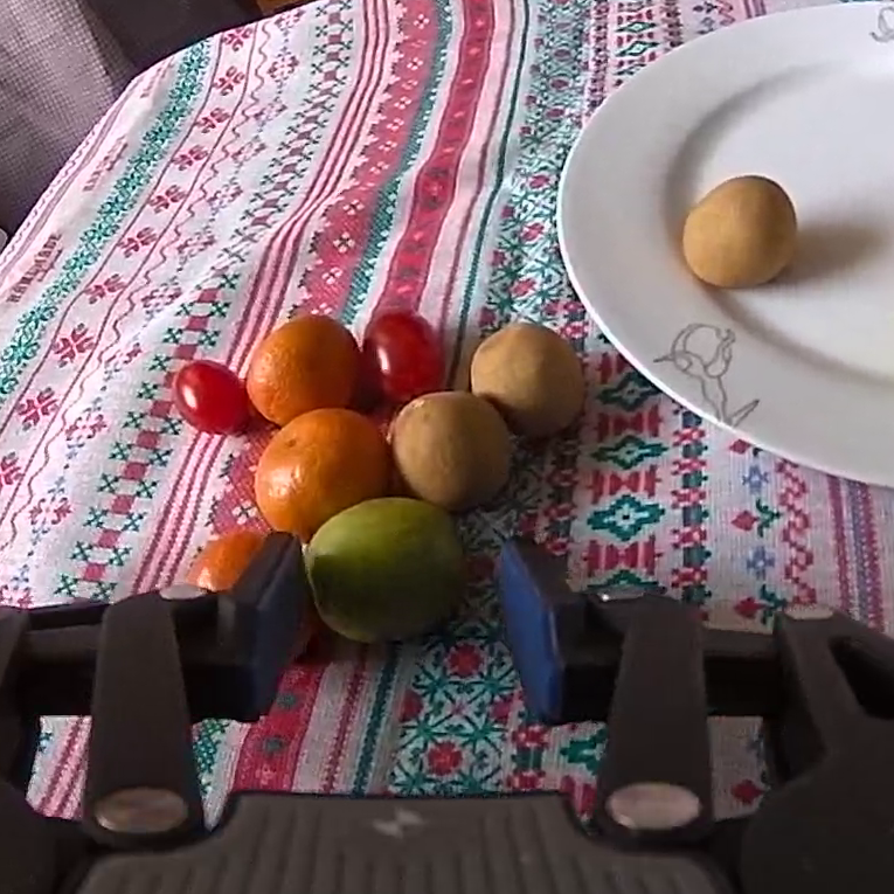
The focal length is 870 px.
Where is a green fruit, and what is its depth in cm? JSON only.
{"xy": [386, 568], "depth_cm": 16.4}
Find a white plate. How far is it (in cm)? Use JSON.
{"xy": [594, 217], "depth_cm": 23.4}
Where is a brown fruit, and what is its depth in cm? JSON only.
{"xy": [740, 230], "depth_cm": 19.6}
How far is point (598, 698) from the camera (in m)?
0.095
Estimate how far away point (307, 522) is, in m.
0.190
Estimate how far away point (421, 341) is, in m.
0.225
